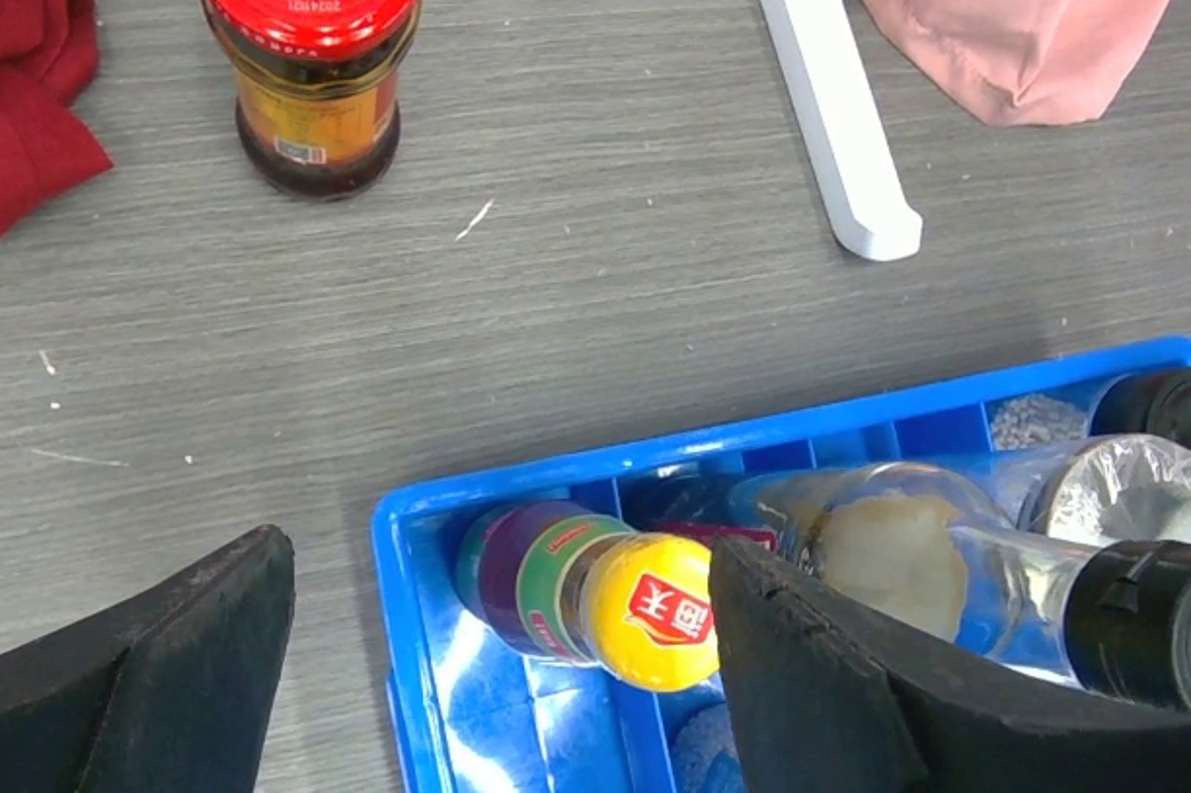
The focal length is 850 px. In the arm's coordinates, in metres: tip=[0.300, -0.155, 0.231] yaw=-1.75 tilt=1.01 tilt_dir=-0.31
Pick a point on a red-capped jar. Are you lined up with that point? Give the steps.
Red-capped jar: pixel (314, 28)
Where the gripper would land if it went straight down: (401, 548)
Gap right in the picture: about -0.037 m
Gap up in the picture: about 0.143 m
Picture right, in the arm's axes = (cos(yaw), sin(yaw)) = (cos(-1.75), sin(-1.75)) = (-0.178, -0.984)
Picture up, in the arm's axes = (-sin(yaw), cos(yaw)) = (0.984, -0.178)
Move = gap right * picture right + gap up * picture up = -0.037 * (-0.178, -0.984) + 0.143 * (0.984, -0.178) = (0.147, 0.011) m
New position = tip + move = (0.300, -0.155) + (0.147, 0.011) = (0.447, -0.144) m
Distance to move = sqrt(0.147^2 + 0.011^2) = 0.147 m
Lined up (within 0.02 m)? 0.147 >= 0.02, so no
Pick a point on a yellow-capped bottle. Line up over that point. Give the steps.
Yellow-capped bottle: pixel (583, 589)
Where the gripper would land if it went straight down: (401, 548)
Gap right in the picture: about 0.026 m
Gap up in the picture: about -0.009 m
Picture right, in the arm's axes = (cos(yaw), sin(yaw)) = (cos(-1.75), sin(-1.75)) = (-0.178, -0.984)
Picture up, in the arm's axes = (-sin(yaw), cos(yaw)) = (0.984, -0.178)
Move = gap right * picture right + gap up * picture up = 0.026 * (-0.178, -0.984) + (-0.009) * (0.984, -0.178) = (-0.013, -0.024) m
New position = tip + move = (0.300, -0.155) + (-0.013, -0.024) = (0.287, -0.179) m
Distance to move = sqrt((-0.013)^2 + (-0.024)^2) = 0.027 m
Lined up before moving (within 0.02 m)? 0.027 >= 0.02, so no
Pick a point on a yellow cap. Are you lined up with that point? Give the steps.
Yellow cap: pixel (648, 612)
Where the gripper would land if it went straight down: (401, 548)
Gap right in the picture: about 0.036 m
Gap up in the picture: about -0.014 m
Picture right, in the arm's axes = (cos(yaw), sin(yaw)) = (cos(-1.75), sin(-1.75)) = (-0.178, -0.984)
Picture up, in the arm's axes = (-sin(yaw), cos(yaw)) = (0.984, -0.178)
Move = gap right * picture right + gap up * picture up = 0.036 * (-0.178, -0.984) + (-0.014) * (0.984, -0.178) = (-0.020, -0.033) m
New position = tip + move = (0.300, -0.155) + (-0.020, -0.033) = (0.280, -0.188) m
Distance to move = sqrt((-0.020)^2 + (-0.033)^2) = 0.039 m
Lined up (within 0.02 m)? 0.039 >= 0.02, so no
